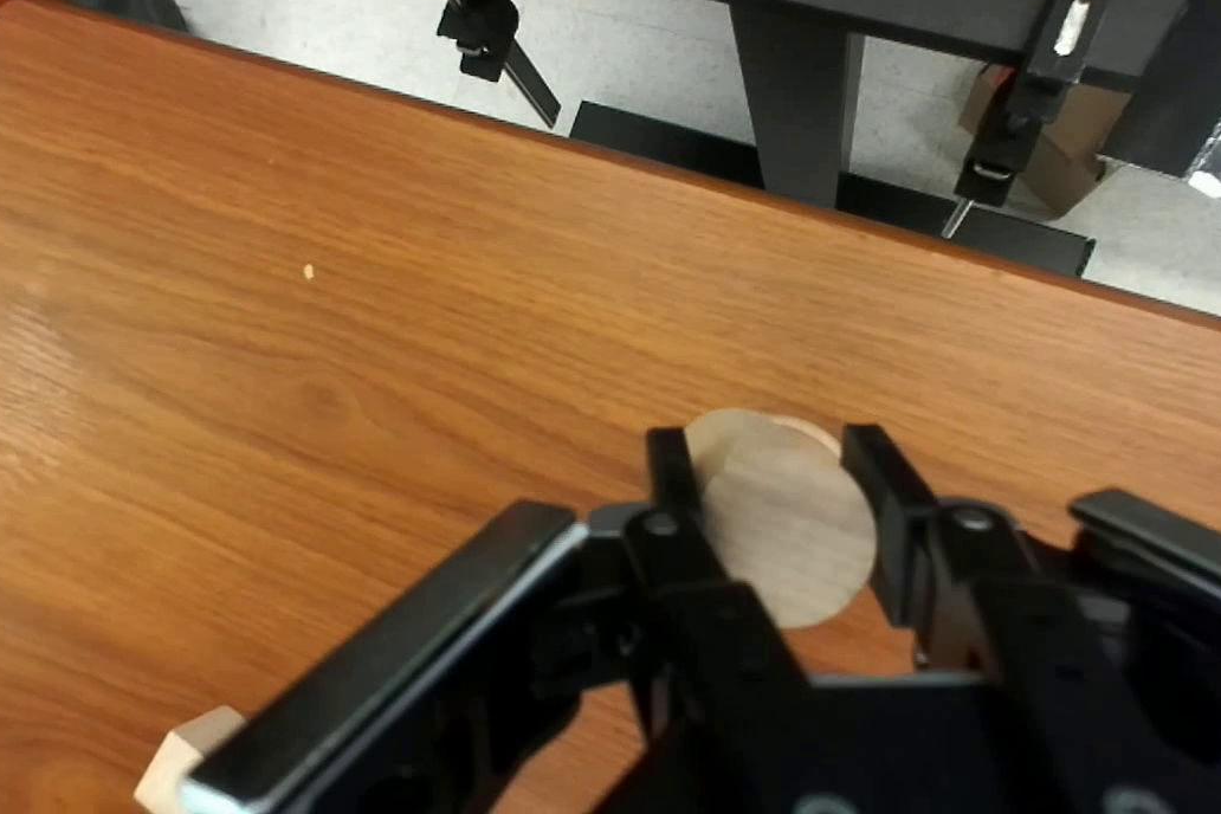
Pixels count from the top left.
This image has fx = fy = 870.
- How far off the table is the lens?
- 30.0 cm
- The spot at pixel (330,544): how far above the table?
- 0.0 cm
